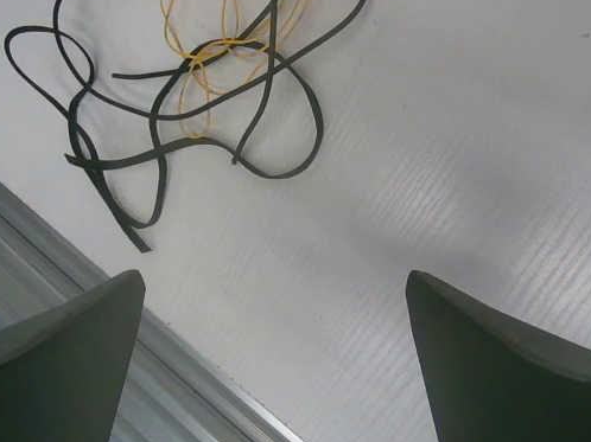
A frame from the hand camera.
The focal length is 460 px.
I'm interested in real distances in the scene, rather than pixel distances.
Operator: Compute the norm of the vector from the point at (266, 57) to the point at (236, 441).
Robot: 23.9 cm.
Operator: Distance from the point at (132, 279) to the point at (267, 229)?
Robot: 14.2 cm.
Operator: For the log: distance between the point at (313, 196) and the point at (458, 399)?
Robot: 16.9 cm.
Operator: The point at (267, 229) is how far from the camera?
Robot: 27.6 cm.
Operator: Find the depth of the point at (236, 441).
Robot: 29.0 cm.
Operator: How far off is the point at (266, 57) from whoever took this picture?
Robot: 27.3 cm.
